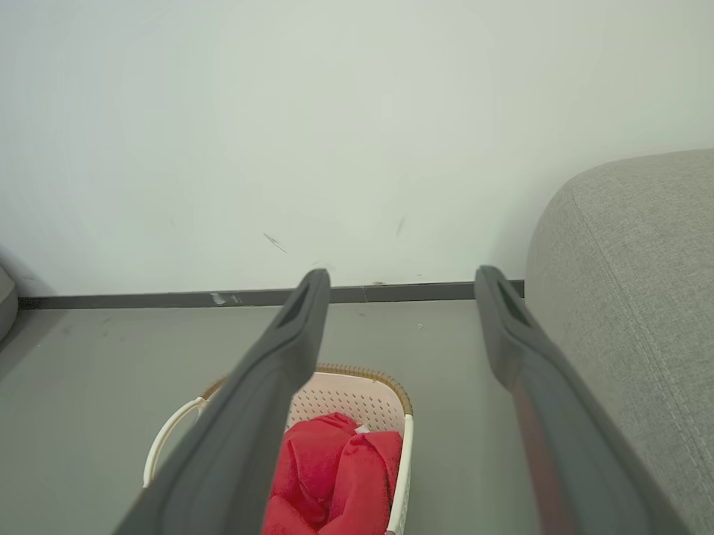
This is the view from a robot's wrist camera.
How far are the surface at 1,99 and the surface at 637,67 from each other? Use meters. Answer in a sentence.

I'd say 0.992 meters.

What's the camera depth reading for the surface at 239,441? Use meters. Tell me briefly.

Roughly 0.064 meters from the viewpoint.

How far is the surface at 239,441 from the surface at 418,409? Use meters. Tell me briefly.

Around 0.560 meters, point to point.

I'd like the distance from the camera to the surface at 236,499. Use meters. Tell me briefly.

0.059 meters or so.

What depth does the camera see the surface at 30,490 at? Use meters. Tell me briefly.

About 0.618 meters.

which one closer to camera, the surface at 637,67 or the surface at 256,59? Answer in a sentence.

The nearer one is the surface at 637,67.

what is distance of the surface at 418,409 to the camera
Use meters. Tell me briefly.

0.575 meters or so.

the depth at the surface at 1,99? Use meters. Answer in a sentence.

The camera is 0.638 meters from the surface at 1,99.

